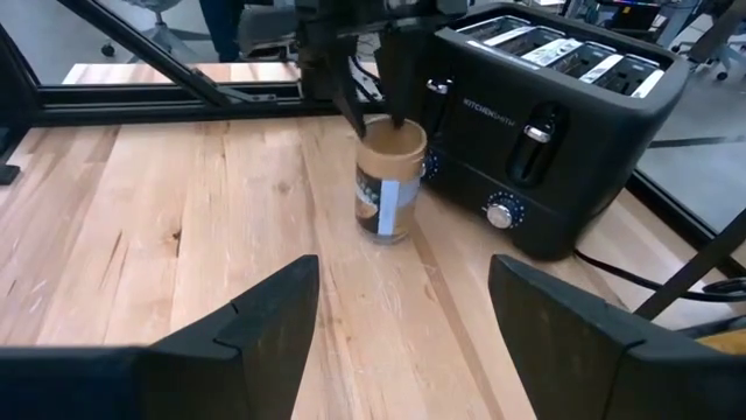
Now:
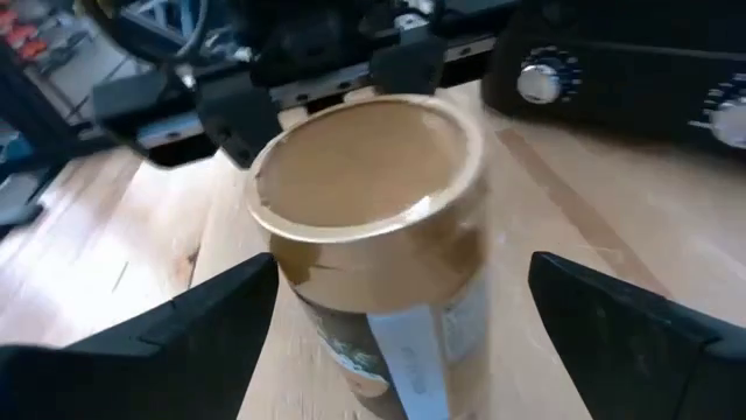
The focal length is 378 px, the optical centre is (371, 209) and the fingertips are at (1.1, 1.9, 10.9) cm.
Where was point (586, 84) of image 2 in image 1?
[441, 173]
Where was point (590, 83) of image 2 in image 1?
[443, 173]
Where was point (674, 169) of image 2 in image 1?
[473, 229]
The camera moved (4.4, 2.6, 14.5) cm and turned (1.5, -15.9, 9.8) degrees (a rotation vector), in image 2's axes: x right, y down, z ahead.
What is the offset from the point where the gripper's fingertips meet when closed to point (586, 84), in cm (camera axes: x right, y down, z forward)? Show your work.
In image 1: (441, 173)
Lens distortion: small
Without the rotation = (441, 173) rotated by (-1.5, 15.9, -9.8) degrees = (550, 158)
Disparity in y = 158 - 84 = 74 px
Pixels from centre = 158 - 209 = -51 px
Depth = (focal length * move down - pixels from centre * move ahead) / disparity = (378 * 2.6 - (-51) * 14.5) / 74 = (982.8 - (-739.5)) / 74 = 1722.3 / 74 = 23.3 cm
Right of the camera ≈ 13.5 cm
Down from the camera ≈ -7.7 cm
From the fingertips = (right, down, depth) - fingertips = (13.5, -7.7, 23.3) - (1.1, 1.9, 10.9) = (12.4, -9.6, 12.4) cm
Would closing now pinch that exact spot? no
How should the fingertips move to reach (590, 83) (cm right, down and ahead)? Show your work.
In image 1: (443, 173)
Lens distortion: small
Without the rotation = (443, 173) rotated by (-1.5, 15.9, -9.8) degrees = (553, 158)
Disparity in y = 158 - 83 = 75 px
Pixels from centre = 158 - 209 = -51 px
Depth = (focal length * move down - pixels from centre * move ahead) / disparity = (378 * 2.6 - (-51) * 14.5) / 75 = (982.8 - (-739.5)) / 75 = 1722.3 / 75 = 23.0 cm
Right of the camera = (x - centre x) * depth / focal length = (590 - 371) * 23.0 / 378 = 13.3 cm
Down from the camera = (y - centre y) * depth / focal length = (83 - 209) * 23.0 / 378 = -7.7 cm
From the fingertips = (right, down, depth) - fingertips = (13.3, -7.7, 23.0) - (1.1, 1.9, 10.9) = (12.2, -9.6, 12.1) cm
Would closing now pinch that exact spot? no
